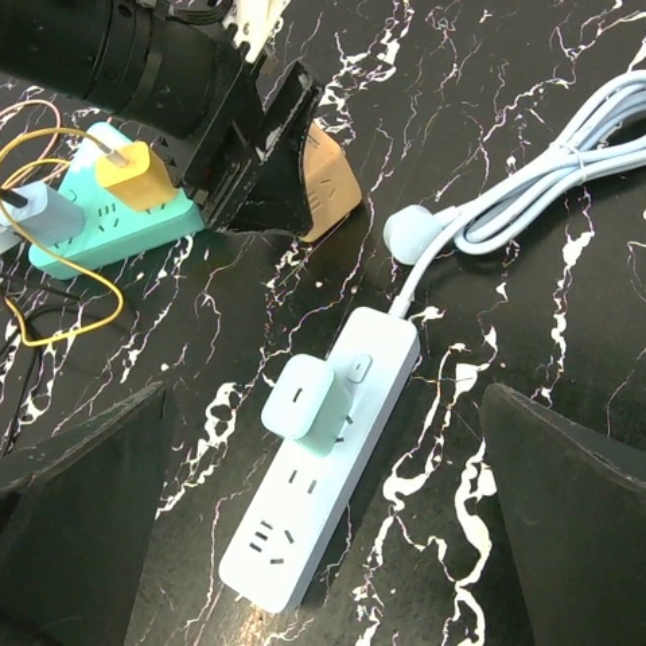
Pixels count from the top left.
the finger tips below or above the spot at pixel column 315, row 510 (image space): Above.
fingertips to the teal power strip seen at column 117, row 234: 323 mm.
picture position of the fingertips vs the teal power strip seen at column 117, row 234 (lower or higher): Lower.
